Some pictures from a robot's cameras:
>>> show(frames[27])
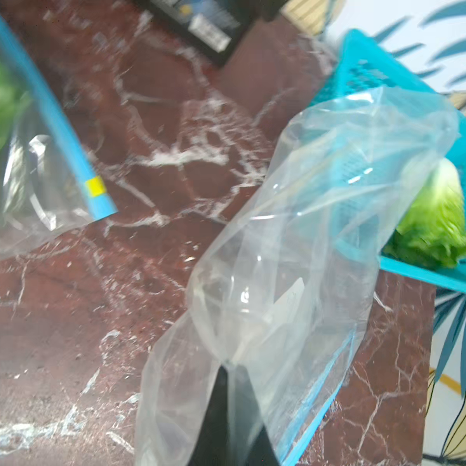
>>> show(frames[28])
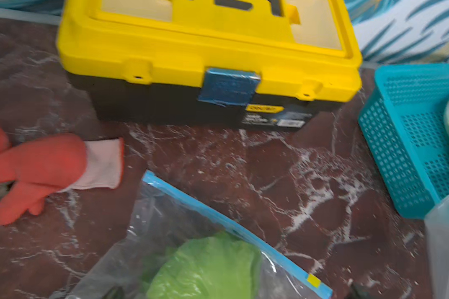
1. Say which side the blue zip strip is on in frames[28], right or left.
right
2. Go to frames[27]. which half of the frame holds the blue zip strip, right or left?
left
